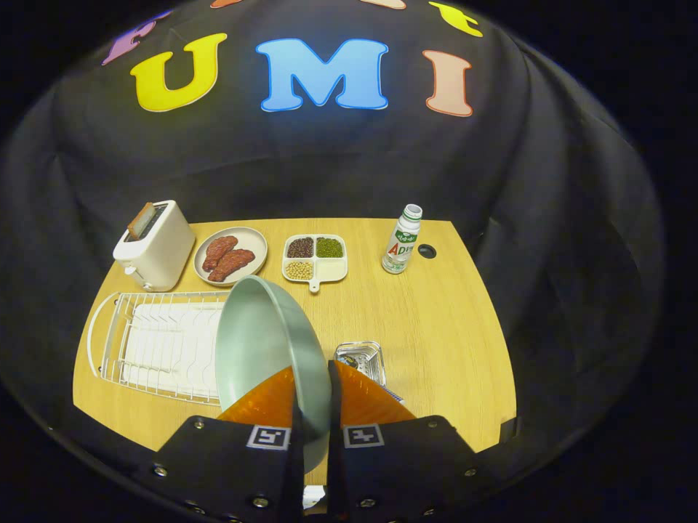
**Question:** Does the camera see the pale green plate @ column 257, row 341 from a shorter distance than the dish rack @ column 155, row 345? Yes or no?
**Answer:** Yes.

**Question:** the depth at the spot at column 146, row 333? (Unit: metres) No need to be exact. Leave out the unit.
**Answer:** 0.37

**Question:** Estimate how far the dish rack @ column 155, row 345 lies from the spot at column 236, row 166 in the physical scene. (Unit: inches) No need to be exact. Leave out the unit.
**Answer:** 24

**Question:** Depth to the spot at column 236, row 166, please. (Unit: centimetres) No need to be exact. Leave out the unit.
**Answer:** 62

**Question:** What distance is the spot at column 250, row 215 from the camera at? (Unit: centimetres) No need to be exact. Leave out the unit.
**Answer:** 78

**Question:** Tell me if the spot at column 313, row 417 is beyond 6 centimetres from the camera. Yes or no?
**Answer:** Yes.

